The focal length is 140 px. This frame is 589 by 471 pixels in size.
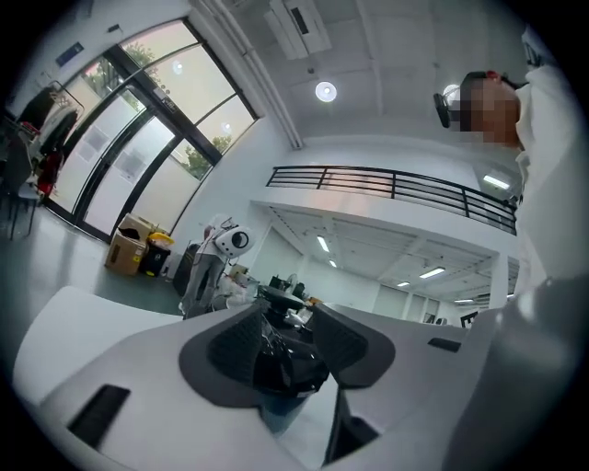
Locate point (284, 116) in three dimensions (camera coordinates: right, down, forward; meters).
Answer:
(-0.202, -3.509, 3.312)

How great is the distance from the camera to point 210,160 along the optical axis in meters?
2.662

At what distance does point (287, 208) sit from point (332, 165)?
1650 mm

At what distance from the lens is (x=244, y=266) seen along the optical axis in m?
3.941

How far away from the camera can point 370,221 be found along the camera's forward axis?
2.237 meters

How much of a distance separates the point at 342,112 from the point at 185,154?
4366 mm

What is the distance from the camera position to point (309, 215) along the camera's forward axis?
140.94 inches

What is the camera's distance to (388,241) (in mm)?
2895

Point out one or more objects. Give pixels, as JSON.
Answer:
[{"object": "cooker", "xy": [287, 357]}]

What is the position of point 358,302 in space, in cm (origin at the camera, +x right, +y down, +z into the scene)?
(315.5, 313.9, 583.6)

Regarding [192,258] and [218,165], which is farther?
[218,165]

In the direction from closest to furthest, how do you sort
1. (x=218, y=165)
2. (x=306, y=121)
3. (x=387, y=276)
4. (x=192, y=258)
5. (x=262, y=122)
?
(x=192, y=258), (x=218, y=165), (x=262, y=122), (x=306, y=121), (x=387, y=276)

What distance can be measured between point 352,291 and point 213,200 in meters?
6.723

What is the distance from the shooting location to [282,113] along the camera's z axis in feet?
10.639

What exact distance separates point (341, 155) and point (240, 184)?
109.87 inches

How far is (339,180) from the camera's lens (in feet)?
9.578

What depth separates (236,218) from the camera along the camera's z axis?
337.4 centimetres

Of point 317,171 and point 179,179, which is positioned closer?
point 179,179
